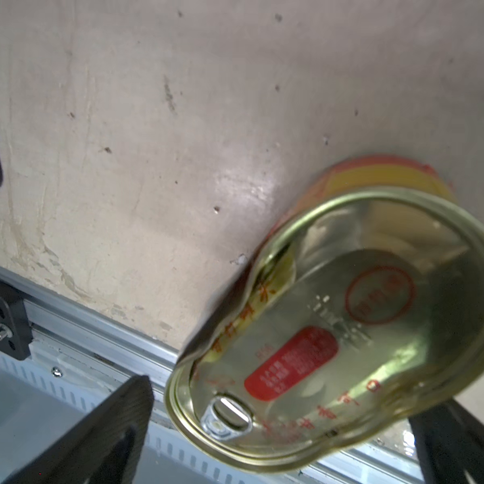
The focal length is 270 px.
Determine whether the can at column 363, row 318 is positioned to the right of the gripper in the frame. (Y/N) Y
